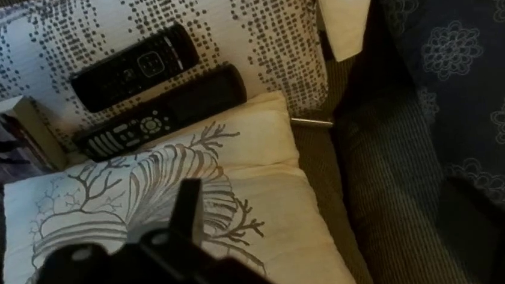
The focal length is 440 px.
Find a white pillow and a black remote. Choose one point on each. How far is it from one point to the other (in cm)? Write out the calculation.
White pillow: pixel (233, 150), depth ≈ 56.4 cm
Black remote: pixel (158, 58), depth ≈ 51.9 cm
Offset in the image plane ≈ 14.0 cm
Depth offset = 56.4 - 51.9 = 4.5 cm
Straight-line distance = √(offset in the image plane² + depth offset²) = √(14.0² + 4.5²) = 14.7 cm
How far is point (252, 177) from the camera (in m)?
0.55
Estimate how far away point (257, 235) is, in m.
0.49
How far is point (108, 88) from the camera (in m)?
0.54
